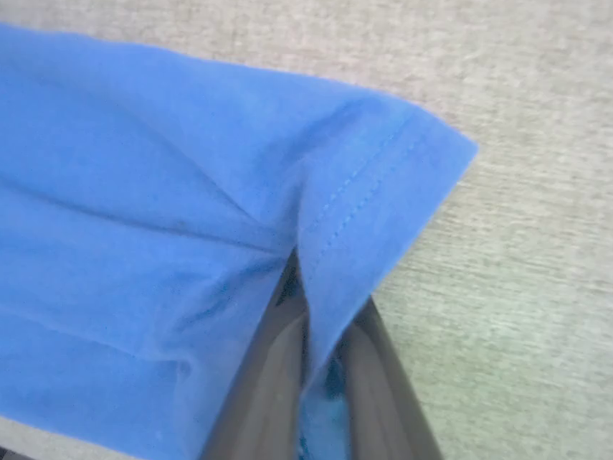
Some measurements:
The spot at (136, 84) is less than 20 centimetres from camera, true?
Yes.
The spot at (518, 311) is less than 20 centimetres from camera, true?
Yes.
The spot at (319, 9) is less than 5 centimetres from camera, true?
No.
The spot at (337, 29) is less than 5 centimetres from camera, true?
No.
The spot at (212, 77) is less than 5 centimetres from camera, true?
No.
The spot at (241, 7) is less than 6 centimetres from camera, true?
No.
